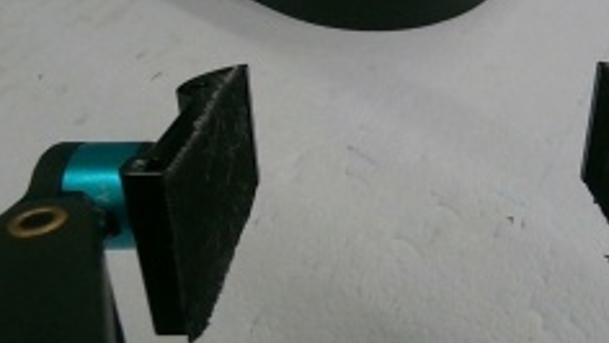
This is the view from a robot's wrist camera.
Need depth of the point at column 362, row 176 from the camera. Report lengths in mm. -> 193
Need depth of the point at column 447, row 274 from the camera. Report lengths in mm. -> 170
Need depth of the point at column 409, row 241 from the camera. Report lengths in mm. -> 178
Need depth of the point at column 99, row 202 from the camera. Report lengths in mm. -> 85
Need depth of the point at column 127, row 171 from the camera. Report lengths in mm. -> 77
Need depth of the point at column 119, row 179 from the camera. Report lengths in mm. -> 77
